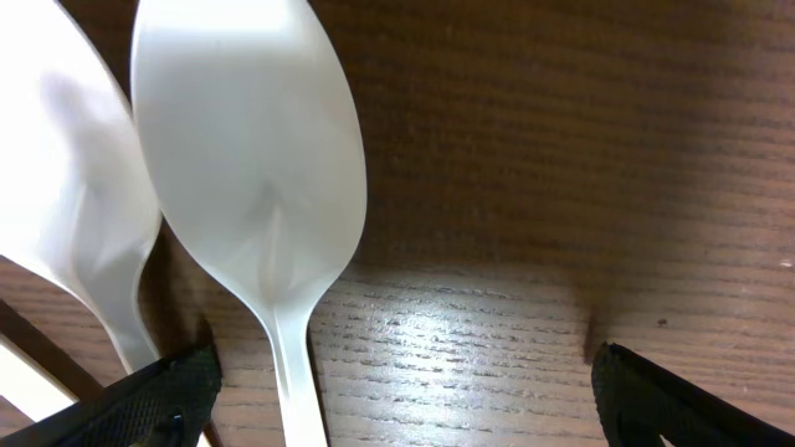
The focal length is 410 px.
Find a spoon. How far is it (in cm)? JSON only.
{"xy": [244, 107], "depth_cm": 6.9}
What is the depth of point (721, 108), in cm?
8.0
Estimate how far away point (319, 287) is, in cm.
8.6
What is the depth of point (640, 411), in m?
0.077
